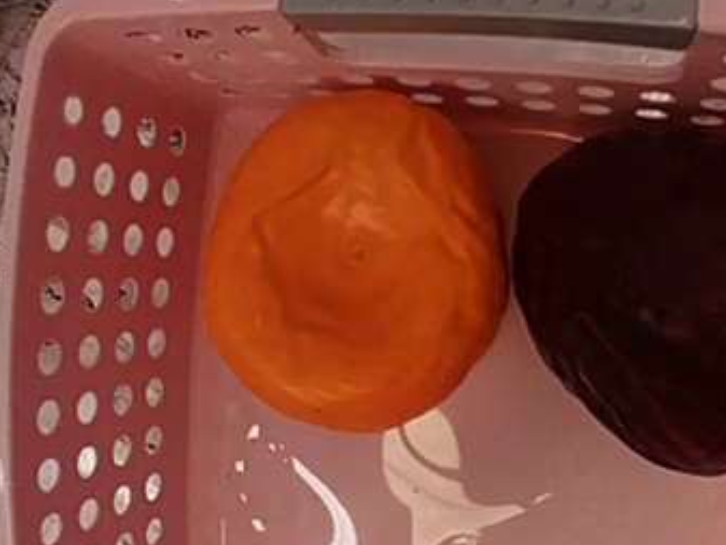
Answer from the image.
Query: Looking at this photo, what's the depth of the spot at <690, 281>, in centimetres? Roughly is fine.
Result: Roughly 13 cm from the viewpoint.
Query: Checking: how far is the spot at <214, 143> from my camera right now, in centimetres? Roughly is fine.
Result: Maybe 23 cm.
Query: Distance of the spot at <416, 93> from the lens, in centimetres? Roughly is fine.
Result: Depth: 19 cm.
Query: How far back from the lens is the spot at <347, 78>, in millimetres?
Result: It's roughly 181 mm from the lens.
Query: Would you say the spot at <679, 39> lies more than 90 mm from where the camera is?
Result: Yes.
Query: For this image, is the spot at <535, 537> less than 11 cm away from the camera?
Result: No.
